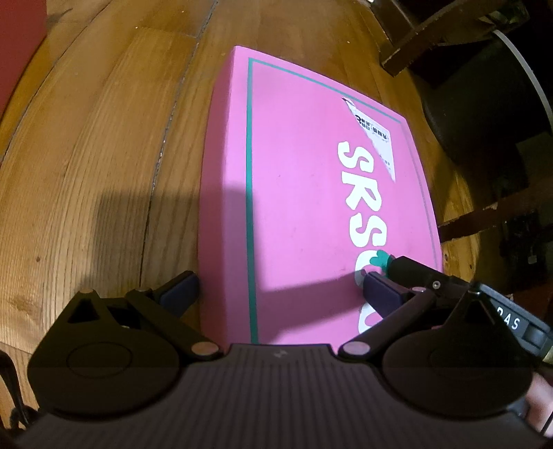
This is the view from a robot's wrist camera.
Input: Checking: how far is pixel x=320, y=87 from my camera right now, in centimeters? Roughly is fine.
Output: Approximately 19 cm.
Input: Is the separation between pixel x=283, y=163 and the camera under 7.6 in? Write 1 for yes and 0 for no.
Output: 1
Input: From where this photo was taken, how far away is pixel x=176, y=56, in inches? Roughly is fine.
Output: Approximately 8 in.
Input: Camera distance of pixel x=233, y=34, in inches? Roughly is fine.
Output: Approximately 9 in.
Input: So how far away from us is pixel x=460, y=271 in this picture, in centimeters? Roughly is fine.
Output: Approximately 31 cm.
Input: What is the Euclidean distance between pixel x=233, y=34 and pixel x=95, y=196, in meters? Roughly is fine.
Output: Approximately 0.23 m.
